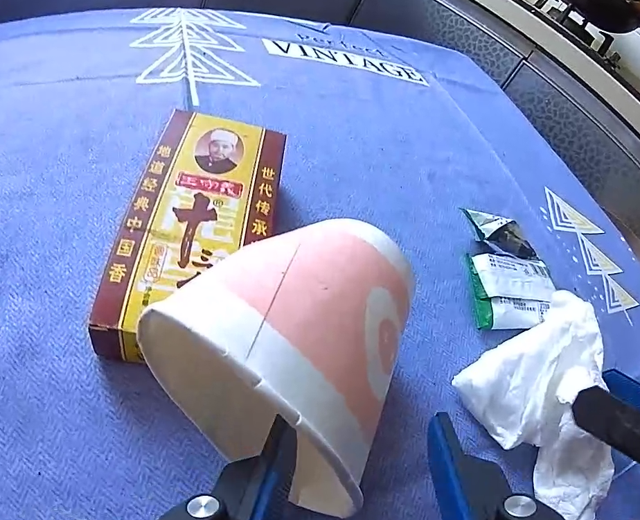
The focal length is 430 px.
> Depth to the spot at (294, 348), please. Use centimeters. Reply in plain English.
About 9.7 cm from the camera.
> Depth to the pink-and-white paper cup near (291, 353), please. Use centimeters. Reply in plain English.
About 9.5 cm from the camera.
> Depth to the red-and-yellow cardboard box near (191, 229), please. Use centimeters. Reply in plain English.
About 15.2 cm from the camera.
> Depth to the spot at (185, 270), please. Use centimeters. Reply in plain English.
About 14.1 cm from the camera.
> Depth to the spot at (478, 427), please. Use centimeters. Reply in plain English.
About 17.5 cm from the camera.
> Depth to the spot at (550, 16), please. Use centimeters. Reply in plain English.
About 71.0 cm from the camera.
